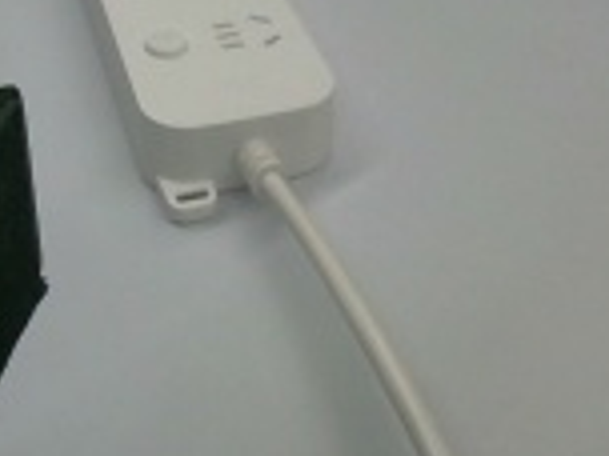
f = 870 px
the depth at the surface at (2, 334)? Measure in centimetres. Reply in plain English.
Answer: The camera is separated from the surface at (2, 334) by 9.4 cm.
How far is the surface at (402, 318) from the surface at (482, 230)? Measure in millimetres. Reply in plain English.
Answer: The distance of the surface at (402, 318) from the surface at (482, 230) is about 49 mm.
